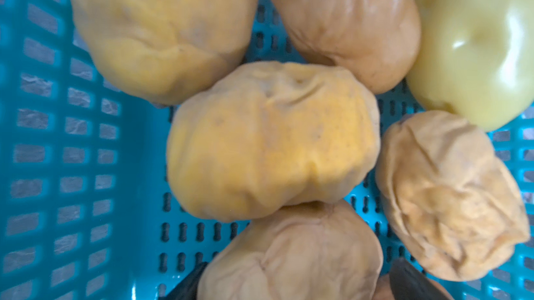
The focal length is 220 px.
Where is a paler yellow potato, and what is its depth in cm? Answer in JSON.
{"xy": [274, 138], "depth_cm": 6.5}
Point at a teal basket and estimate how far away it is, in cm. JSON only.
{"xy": [98, 242], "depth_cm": 9.7}
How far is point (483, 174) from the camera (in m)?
0.09
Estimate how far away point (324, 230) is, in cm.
7.6
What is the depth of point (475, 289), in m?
0.13
